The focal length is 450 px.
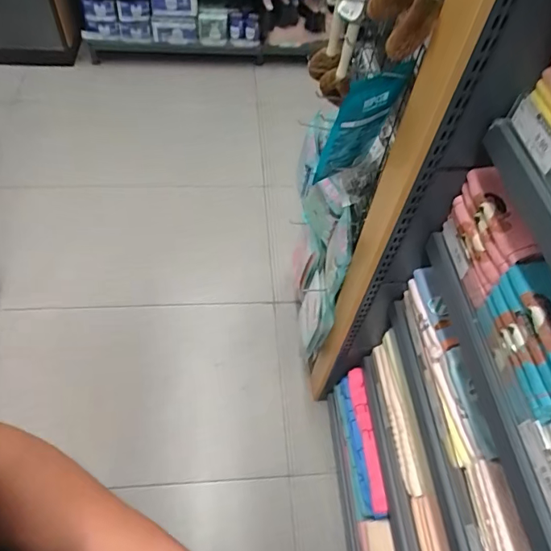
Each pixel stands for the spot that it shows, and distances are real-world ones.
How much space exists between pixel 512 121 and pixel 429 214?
22.9cm

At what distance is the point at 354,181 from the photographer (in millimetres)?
918

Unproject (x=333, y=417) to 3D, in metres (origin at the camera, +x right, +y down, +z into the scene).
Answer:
(0.187, 0.463, 1.472)

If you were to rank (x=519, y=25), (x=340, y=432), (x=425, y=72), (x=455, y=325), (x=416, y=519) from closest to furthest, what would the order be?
(x=519, y=25)
(x=425, y=72)
(x=455, y=325)
(x=416, y=519)
(x=340, y=432)

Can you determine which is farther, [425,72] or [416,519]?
[416,519]

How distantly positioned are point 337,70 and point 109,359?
49.48 inches

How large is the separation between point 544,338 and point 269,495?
3.783ft

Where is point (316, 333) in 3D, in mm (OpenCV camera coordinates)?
(118, 166, 1286)

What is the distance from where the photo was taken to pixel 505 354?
2.005 ft

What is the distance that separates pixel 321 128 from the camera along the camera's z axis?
120.5 cm

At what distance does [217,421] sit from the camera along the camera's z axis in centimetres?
163.8

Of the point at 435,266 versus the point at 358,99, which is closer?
the point at 358,99

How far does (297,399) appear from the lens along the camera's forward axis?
1.63 meters

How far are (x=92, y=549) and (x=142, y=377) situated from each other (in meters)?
1.32

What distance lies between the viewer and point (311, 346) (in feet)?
4.45

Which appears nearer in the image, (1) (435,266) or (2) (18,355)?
(1) (435,266)

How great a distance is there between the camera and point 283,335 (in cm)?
171.5

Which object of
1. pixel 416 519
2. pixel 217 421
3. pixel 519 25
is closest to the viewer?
pixel 519 25

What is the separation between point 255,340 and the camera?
169.8cm

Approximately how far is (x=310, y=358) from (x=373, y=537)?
1.808 ft

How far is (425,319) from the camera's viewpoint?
878 millimetres

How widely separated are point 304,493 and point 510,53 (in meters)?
1.32

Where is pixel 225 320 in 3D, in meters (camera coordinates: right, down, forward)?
(-0.195, 0.173, 1.749)
